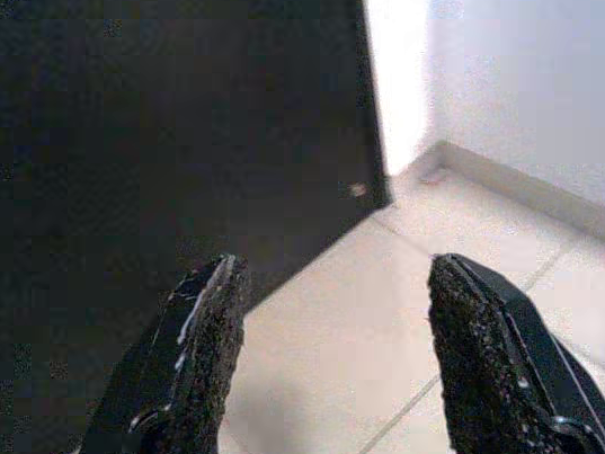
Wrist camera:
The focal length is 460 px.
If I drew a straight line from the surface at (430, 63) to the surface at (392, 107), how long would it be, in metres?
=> about 0.133 metres
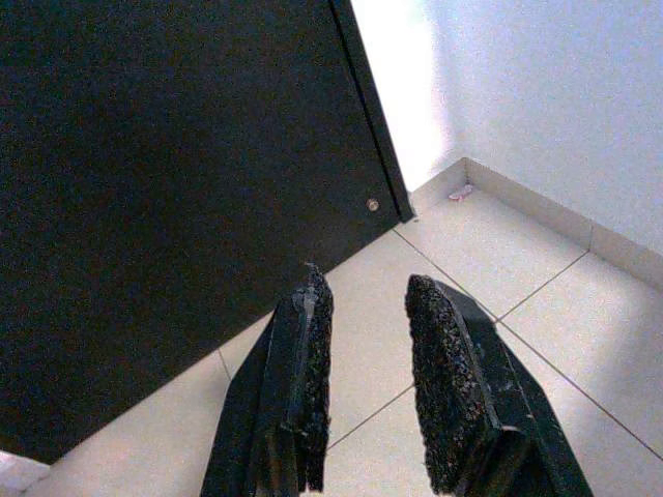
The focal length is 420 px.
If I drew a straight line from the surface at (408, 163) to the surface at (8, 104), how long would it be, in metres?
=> about 0.817 metres
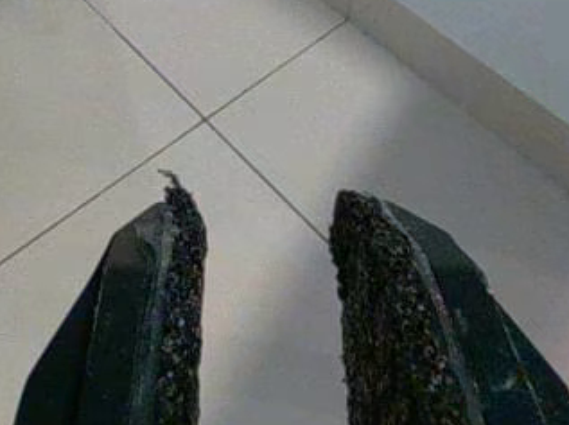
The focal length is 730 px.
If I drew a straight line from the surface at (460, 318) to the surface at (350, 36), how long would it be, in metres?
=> about 0.981 metres
